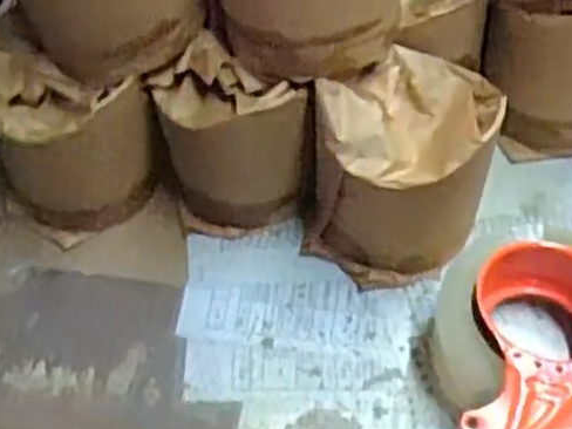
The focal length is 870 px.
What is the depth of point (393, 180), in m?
0.47
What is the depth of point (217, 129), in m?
0.51
